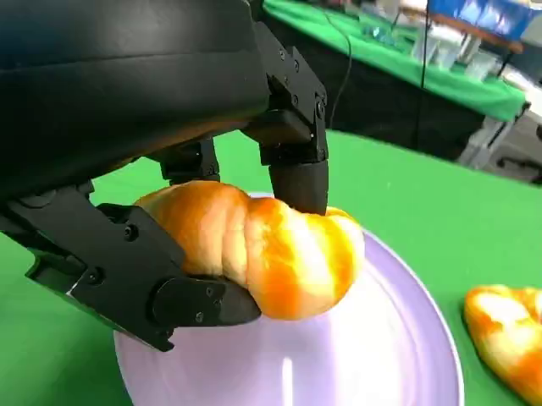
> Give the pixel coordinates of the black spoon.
not found
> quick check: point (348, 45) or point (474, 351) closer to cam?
point (474, 351)
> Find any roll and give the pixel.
(254, 245)
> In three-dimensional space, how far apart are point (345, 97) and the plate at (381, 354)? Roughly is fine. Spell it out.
twenty-eight inches
